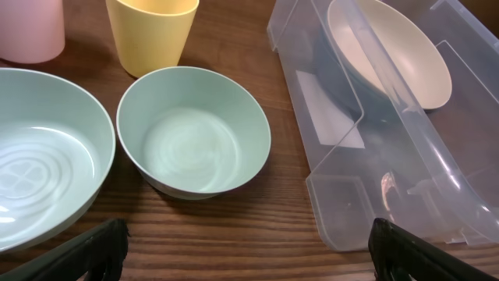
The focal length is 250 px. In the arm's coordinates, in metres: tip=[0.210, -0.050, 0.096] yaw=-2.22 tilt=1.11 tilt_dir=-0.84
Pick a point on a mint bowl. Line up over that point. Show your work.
Mint bowl: pixel (193, 140)
Spot straight below the gripper: (194, 271)
Gap right in the picture: about -0.016 m
Gap up in the picture: about 0.107 m
Picture right, in the arm's axes = (cos(yaw), sin(yaw)) = (cos(-2.22), sin(-2.22)) = (-0.605, -0.797)
Picture up, in the arm's axes = (-sin(yaw), cos(yaw)) = (0.797, -0.605)
Move = gap right * picture right + gap up * picture up = -0.016 * (-0.605, -0.797) + 0.107 * (0.797, -0.605) = (0.095, -0.052) m
New position = tip + move = (0.210, -0.050) + (0.095, -0.052) = (0.305, -0.102) m
Distance to move = sqrt(0.095^2 + (-0.052)^2) = 0.108 m
Already lined up (within 0.02 m)? 0.108 >= 0.02, so no
